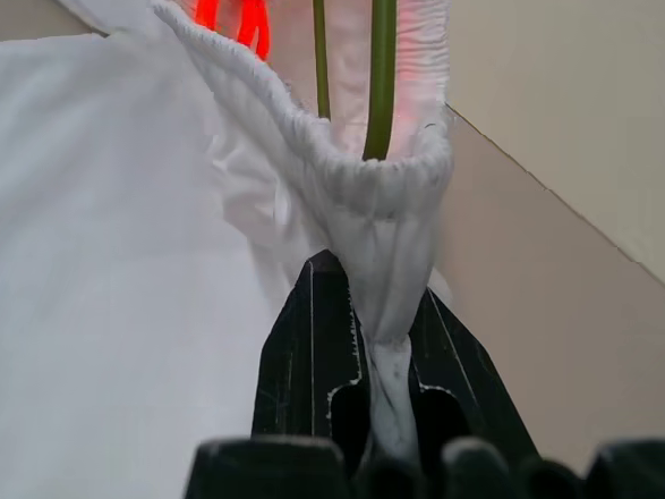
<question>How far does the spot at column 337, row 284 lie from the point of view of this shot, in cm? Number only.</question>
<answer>7.0</answer>
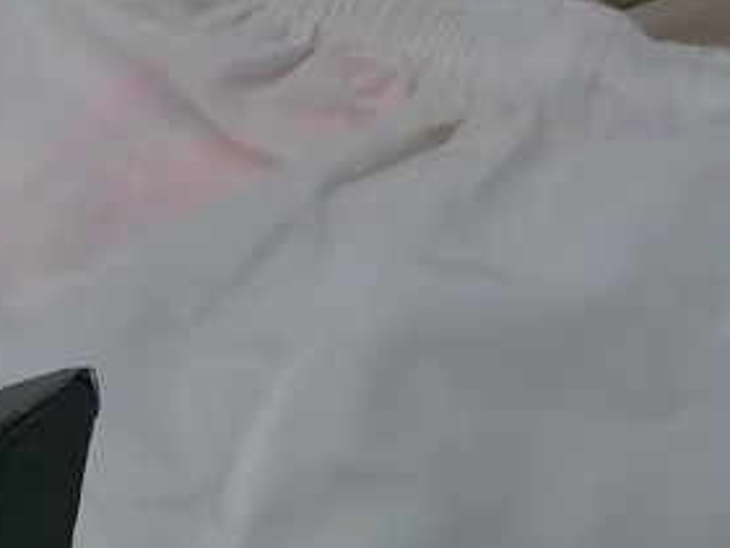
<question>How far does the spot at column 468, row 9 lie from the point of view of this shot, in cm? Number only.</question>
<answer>27.0</answer>
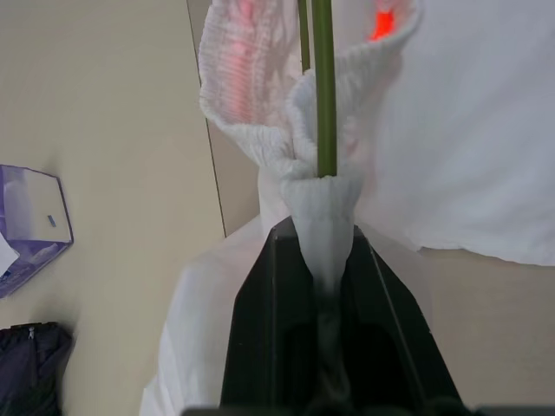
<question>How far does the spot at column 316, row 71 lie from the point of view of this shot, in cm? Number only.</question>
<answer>6.3</answer>
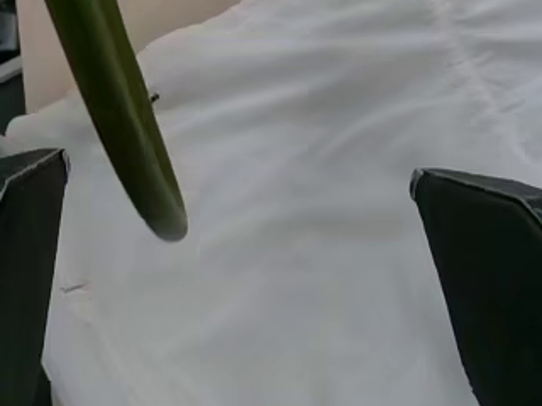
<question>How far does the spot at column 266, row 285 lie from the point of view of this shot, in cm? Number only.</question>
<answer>30.2</answer>
